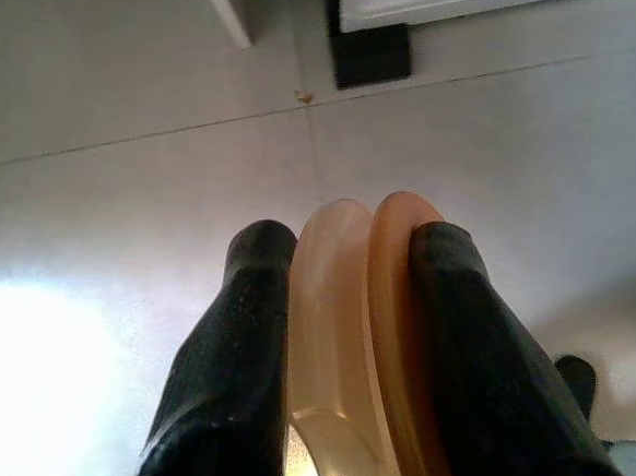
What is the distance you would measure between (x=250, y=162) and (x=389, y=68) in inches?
9.82

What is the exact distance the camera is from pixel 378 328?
0.074 m

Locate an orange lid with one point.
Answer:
(399, 328)

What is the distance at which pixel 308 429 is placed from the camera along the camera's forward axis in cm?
7.6

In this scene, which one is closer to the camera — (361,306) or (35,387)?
(361,306)

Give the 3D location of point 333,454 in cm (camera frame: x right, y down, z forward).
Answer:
(0.3, 3.6, 7.6)

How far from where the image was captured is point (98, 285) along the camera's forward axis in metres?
0.710

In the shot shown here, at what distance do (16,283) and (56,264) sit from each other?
7.5 centimetres

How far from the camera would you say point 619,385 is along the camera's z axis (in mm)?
683

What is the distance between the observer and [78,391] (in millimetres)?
724

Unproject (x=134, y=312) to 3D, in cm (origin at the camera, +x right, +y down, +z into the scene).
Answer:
(-28.8, 11.7, 70.6)

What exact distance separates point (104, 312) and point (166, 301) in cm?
10.5

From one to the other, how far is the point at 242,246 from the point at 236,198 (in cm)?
61.4

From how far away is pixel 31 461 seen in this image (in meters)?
0.738

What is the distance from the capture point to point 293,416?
0.077 metres

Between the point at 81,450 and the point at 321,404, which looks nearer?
the point at 321,404

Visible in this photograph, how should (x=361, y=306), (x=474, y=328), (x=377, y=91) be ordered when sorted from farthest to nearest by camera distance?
(x=377, y=91)
(x=361, y=306)
(x=474, y=328)

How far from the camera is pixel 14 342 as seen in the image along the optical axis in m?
0.729
